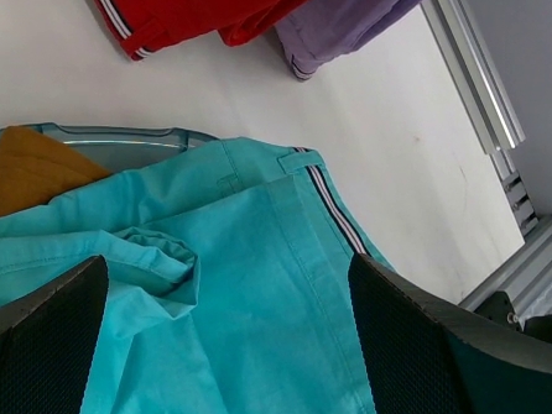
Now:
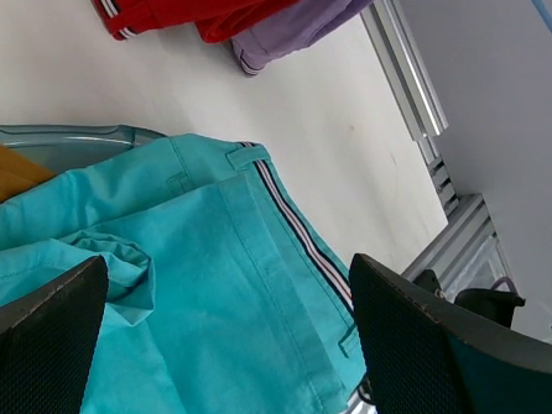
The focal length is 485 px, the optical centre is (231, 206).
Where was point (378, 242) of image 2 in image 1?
[442, 258]
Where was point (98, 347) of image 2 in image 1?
[144, 341]
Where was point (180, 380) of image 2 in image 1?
[223, 380]
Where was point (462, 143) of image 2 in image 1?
[540, 158]
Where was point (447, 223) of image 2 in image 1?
[523, 242]
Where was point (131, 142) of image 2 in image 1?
[185, 145]
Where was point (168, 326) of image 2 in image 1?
[214, 326]
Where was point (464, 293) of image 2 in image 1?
[536, 319]
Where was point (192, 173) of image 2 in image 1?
[242, 175]
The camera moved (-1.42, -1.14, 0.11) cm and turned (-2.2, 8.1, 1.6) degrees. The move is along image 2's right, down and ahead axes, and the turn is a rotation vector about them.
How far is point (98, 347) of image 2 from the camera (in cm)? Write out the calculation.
Same point in image 1: (144, 341)
Lens distortion: small
With the camera's turn undone = (144, 341) rotated by (2.2, -8.1, -1.6) degrees = (76, 329)
Parallax in x = 76 - 98 = -22 px
Pixels from centre = 76 - 231 = -155 px
Depth = (focal length * move right - pixels from centre * move ahead) / parallax = (485 * (-1.42) - (-155) * 0.11) / (-22) = (-688.7 - (-17.05)) / (-22) = -671.65 / (-22) = 30.5 cm
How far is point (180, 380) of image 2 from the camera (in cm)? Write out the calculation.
Same point in image 1: (223, 380)
Lens distortion: small
With the camera's turn undone = (223, 380) rotated by (2.2, -8.1, -1.6) degrees = (159, 362)
Parallax in x = 159 - 180 = -21 px
Pixels from centre = 159 - 231 = -72 px
Depth = (focal length * move right - pixels from centre * move ahead) / parallax = (485 * (-1.42) - (-72) * 0.11) / (-21) = (-688.7 - (-7.92)) / (-21) = -680.78 / (-21) = 32.4 cm
